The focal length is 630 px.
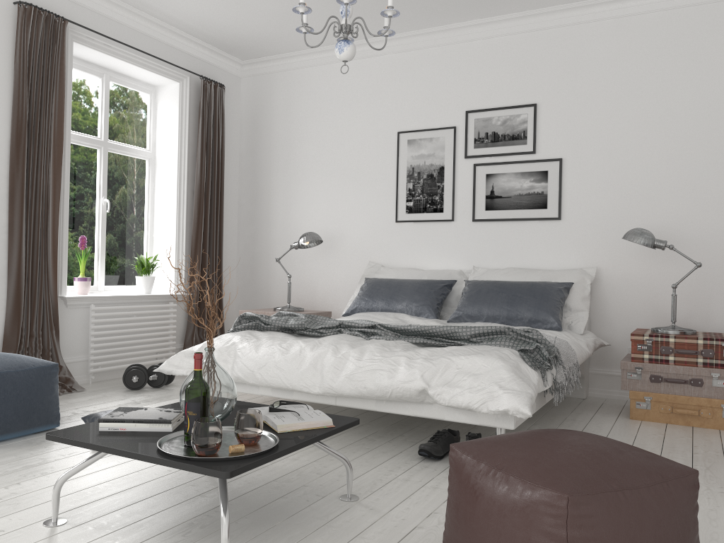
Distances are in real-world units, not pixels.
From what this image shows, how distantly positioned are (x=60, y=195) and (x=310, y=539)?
3592 mm

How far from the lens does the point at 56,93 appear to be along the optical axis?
178 inches

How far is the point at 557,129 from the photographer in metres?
4.97

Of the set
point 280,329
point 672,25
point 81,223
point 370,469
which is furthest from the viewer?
point 81,223

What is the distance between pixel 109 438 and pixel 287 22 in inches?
166

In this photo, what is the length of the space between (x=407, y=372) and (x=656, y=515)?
58.4 inches

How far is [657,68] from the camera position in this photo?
15.2ft

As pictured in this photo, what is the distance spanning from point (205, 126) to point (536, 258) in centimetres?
322

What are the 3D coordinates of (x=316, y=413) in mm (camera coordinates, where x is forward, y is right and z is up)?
(2411, -175, -548)

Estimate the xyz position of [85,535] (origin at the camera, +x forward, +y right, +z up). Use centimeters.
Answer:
(208, -92, -88)

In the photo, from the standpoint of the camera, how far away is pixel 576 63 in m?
4.91

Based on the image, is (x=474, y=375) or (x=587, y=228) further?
(x=587, y=228)

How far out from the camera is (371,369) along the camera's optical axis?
3.08 metres

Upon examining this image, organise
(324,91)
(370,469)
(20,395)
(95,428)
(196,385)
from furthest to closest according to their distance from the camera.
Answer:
1. (324,91)
2. (20,395)
3. (370,469)
4. (95,428)
5. (196,385)

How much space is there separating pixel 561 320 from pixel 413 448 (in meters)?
1.63

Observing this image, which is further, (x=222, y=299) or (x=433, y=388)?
(x=222, y=299)

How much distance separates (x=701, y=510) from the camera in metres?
2.45

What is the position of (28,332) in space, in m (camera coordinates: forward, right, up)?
(4.36, -2.32, -0.43)

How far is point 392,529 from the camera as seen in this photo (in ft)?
7.18

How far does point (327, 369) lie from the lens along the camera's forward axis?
3.21 metres

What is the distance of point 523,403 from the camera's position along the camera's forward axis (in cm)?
264

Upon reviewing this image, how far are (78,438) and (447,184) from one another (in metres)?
3.91

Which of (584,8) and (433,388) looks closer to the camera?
(433,388)
